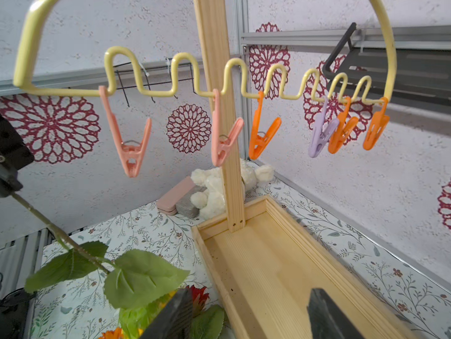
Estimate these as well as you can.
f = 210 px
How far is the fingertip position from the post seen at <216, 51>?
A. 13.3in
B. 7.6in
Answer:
A.
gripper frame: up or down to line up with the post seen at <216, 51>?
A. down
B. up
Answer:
B.
